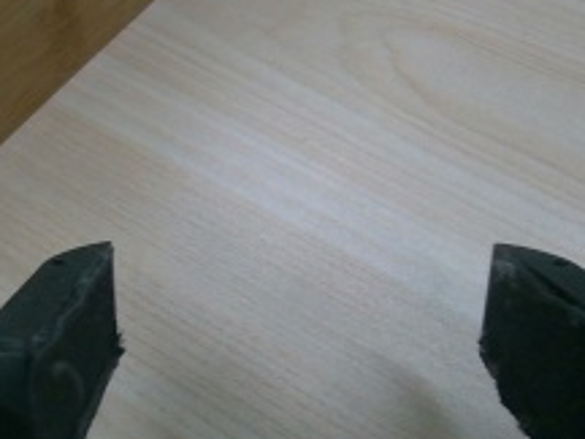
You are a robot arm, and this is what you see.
Seen from the camera, pixel (337, 294) lies at a depth of 128mm.
Pixel (431, 47) appears at a camera distance of 169mm.
As far as I can tell, pixel (399, 228) is 137mm from the camera.
